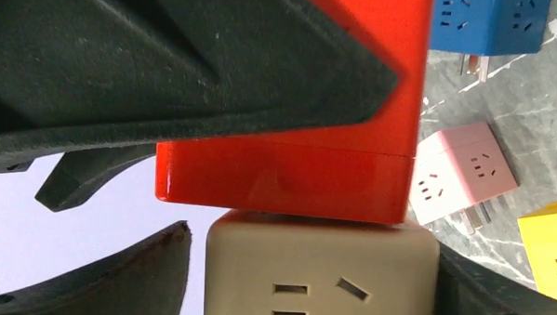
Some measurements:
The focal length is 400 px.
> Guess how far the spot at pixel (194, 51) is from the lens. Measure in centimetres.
8.0
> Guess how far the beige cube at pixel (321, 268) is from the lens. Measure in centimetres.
8.9
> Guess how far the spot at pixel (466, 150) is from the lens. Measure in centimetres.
28.4
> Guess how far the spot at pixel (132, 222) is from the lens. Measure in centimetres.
66.6
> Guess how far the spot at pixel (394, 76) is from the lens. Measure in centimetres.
8.3
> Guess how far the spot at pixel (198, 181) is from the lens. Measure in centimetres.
9.1
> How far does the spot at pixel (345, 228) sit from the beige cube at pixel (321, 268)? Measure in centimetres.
1.1
